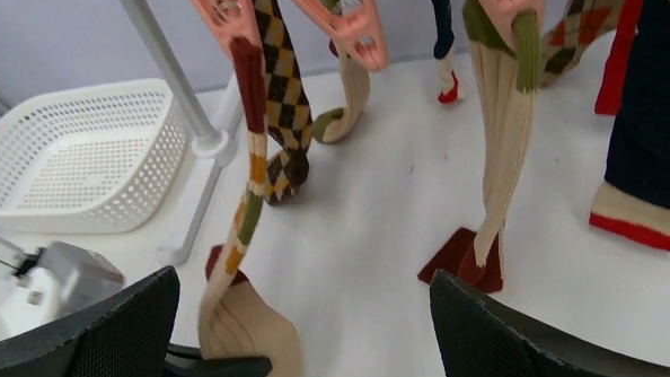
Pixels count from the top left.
tool tip to the tan-and-olive sock at 333,125 along axis: 367 mm
fingertip-to-tan-and-olive sock at 333,125 lateral offset: right: 29 mm
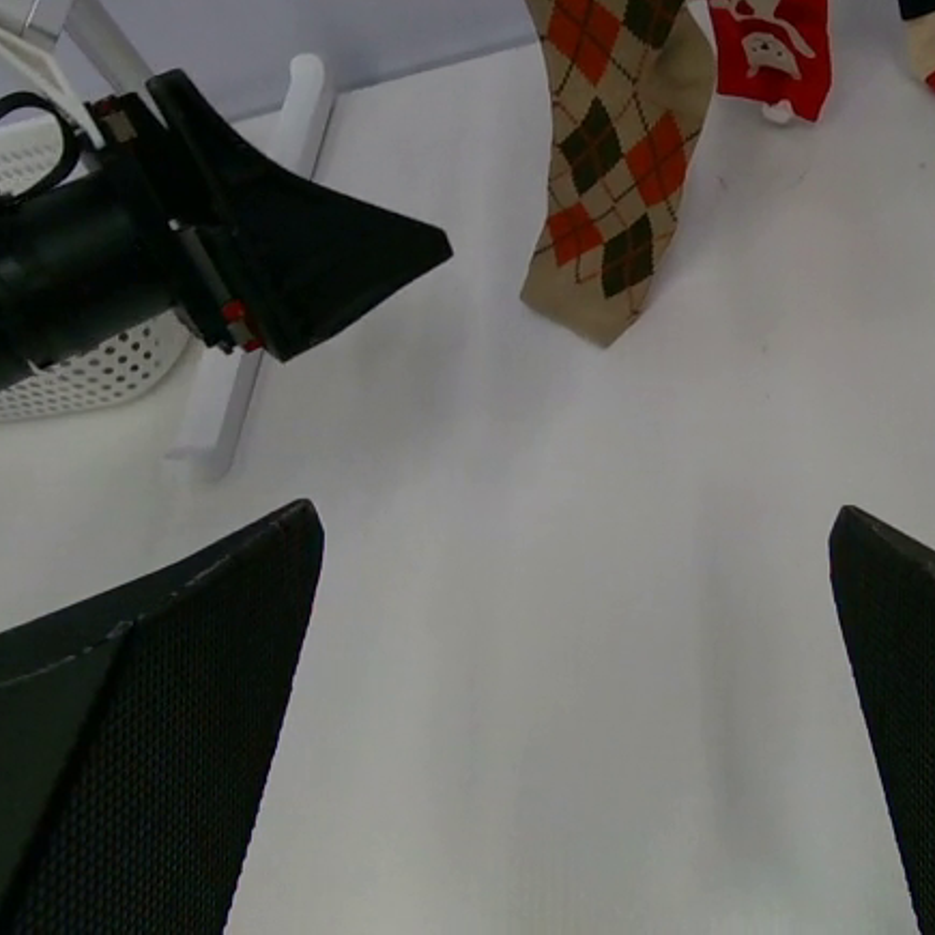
tool tip to the red sock at 772,11 along axis: 380 mm
fingertip-to-red sock at 772,11 lateral offset: right: 101 mm
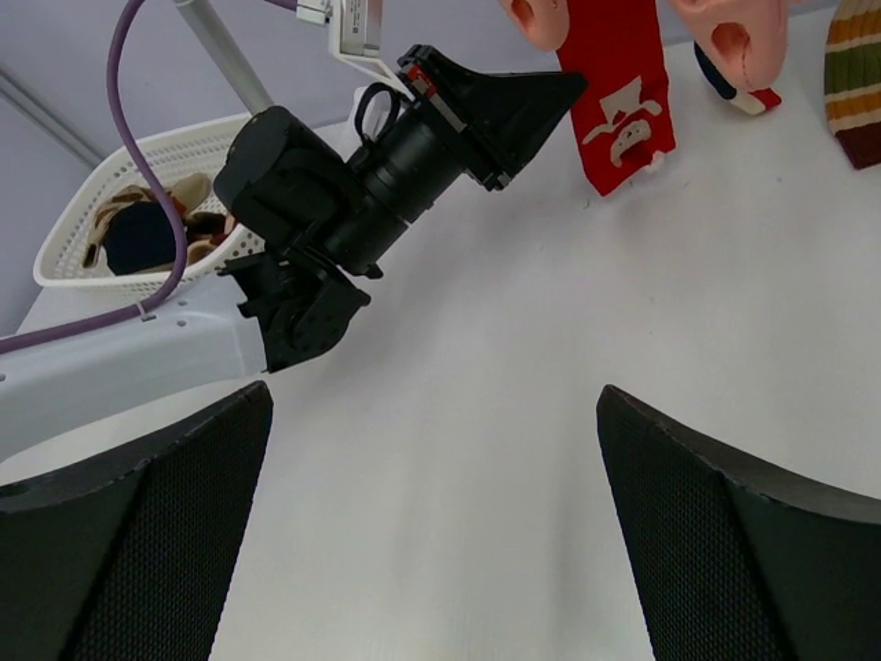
tool tip to the red sock at 622,123 along axis: 309 mm
fingertip-to-red sock at 622,123 lateral offset: right: 141 mm
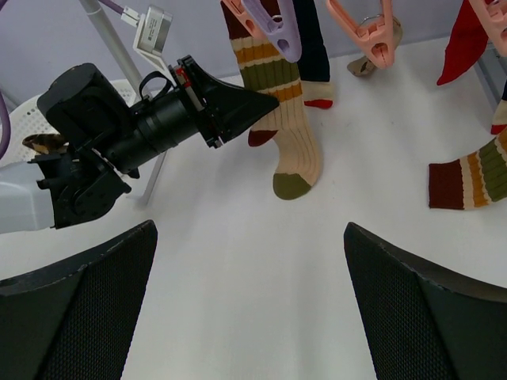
tool tip to the striped sock at 470,182 along axis: 176 mm
fingertip-to-lilac clip at 280,29 lateral offset: right: 25 mm
